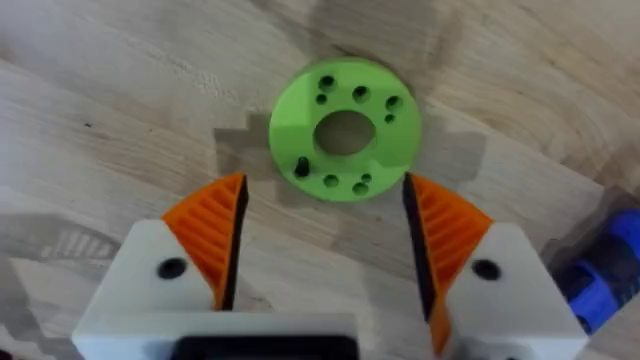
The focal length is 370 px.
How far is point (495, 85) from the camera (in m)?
0.218
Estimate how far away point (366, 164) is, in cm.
22.0
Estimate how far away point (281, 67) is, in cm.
21.1
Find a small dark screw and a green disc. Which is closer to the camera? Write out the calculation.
Small dark screw: pixel (303, 168), depth: about 21.9 cm
Green disc: pixel (345, 84), depth: about 19.6 cm
Comparison: 19.6 < 21.9
Closer: green disc
